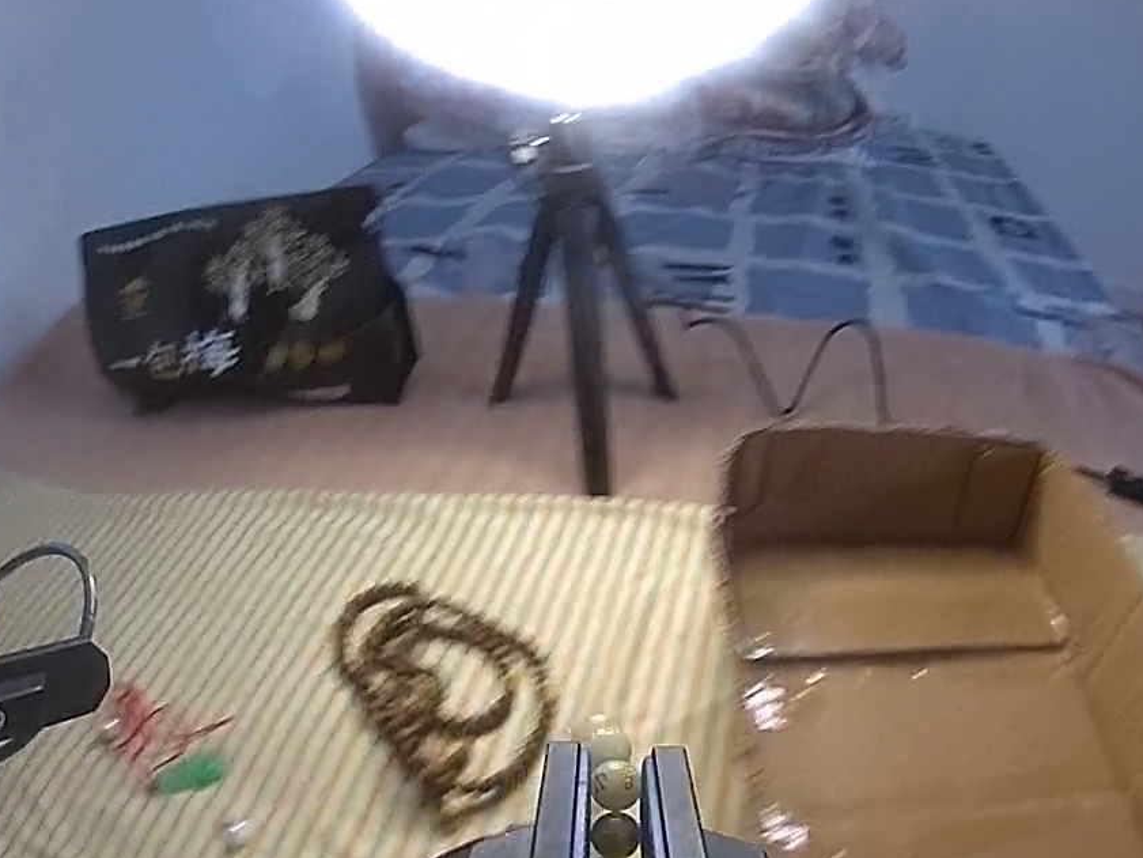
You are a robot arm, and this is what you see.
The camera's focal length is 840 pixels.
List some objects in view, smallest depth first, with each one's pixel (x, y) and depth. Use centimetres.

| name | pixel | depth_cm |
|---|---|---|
| green plastic object | [204, 768] | 30.9 |
| black tripod | [574, 212] | 41.2 |
| black printed bag | [296, 298] | 49.7 |

